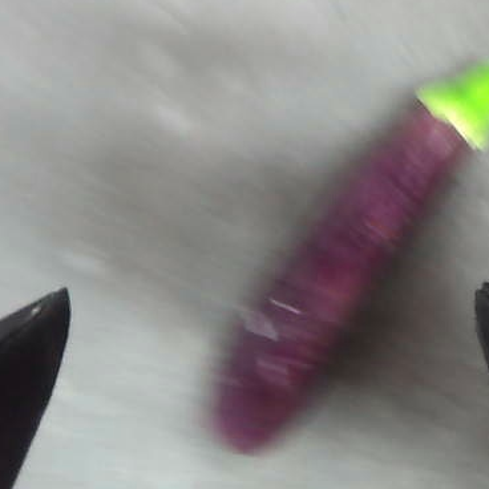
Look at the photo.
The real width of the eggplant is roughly 1.3 in.
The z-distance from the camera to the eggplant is 8.9 in.
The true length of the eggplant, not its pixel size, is 7.1 in.
